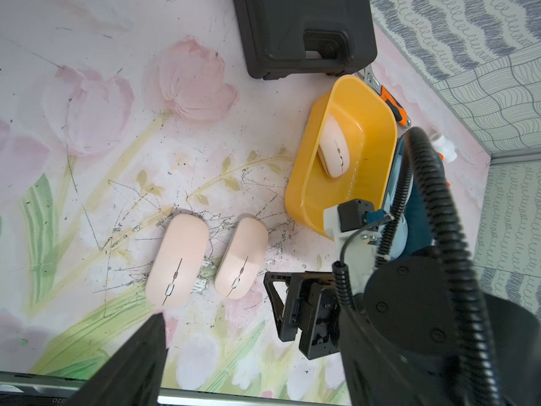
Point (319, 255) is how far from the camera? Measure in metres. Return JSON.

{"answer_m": 0.420}

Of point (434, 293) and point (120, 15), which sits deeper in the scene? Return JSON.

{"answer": "point (120, 15)"}

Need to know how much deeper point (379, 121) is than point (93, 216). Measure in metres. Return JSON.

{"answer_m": 0.179}

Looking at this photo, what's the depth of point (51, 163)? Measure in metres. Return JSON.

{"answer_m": 0.231}

